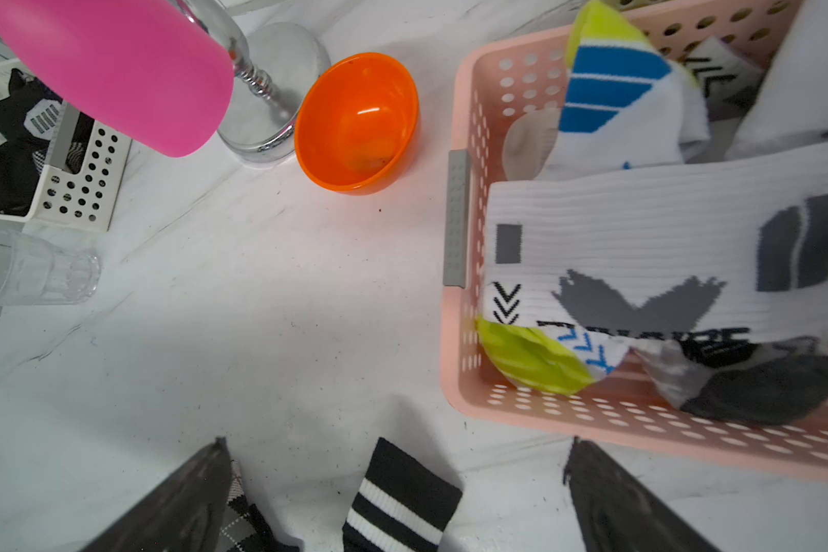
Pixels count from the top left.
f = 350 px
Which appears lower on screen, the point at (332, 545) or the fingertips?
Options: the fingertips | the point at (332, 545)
the point at (332, 545)
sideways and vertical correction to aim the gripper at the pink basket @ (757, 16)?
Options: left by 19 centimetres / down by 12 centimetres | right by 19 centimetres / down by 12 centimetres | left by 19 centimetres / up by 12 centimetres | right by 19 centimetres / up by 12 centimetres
right by 19 centimetres / up by 12 centimetres
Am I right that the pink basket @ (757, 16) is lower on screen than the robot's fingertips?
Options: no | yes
no
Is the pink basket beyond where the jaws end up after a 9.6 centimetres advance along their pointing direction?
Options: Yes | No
Yes
